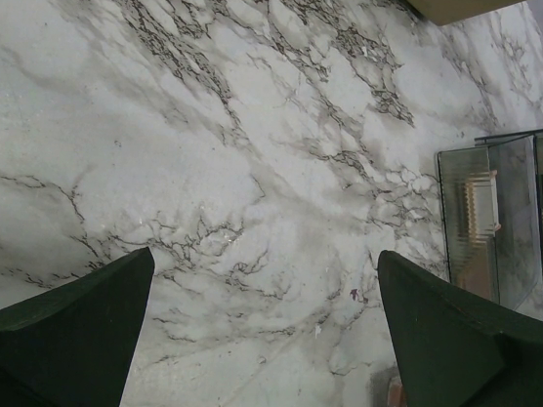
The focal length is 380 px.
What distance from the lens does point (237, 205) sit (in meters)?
0.231

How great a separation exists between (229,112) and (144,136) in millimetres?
55

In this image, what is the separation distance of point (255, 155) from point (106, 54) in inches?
3.84

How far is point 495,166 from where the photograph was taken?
43.7 cm

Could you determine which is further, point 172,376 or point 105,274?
point 172,376

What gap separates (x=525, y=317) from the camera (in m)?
0.079

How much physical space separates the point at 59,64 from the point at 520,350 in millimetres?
194

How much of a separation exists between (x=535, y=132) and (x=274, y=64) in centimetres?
31.9

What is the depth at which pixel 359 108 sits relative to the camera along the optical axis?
30.7cm

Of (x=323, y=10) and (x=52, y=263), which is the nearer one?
(x=52, y=263)

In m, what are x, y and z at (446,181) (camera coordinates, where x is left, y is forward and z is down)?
(-0.177, 0.381, -0.023)

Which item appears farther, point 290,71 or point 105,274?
point 290,71

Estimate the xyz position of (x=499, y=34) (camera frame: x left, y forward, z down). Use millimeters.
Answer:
(-302, 498, -224)

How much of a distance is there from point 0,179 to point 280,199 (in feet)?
0.495

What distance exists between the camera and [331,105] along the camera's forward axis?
28.5 centimetres

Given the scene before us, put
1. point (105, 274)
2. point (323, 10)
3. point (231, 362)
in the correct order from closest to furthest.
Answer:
point (105, 274)
point (231, 362)
point (323, 10)

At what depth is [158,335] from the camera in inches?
7.83

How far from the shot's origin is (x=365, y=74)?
1.025 feet

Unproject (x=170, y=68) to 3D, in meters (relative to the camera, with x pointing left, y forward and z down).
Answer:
(0.053, 0.205, -0.071)

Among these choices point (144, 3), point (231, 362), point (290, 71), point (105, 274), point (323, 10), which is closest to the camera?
point (105, 274)

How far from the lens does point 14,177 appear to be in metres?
0.160

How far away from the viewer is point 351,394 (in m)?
0.298

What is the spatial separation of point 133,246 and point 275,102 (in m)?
0.127
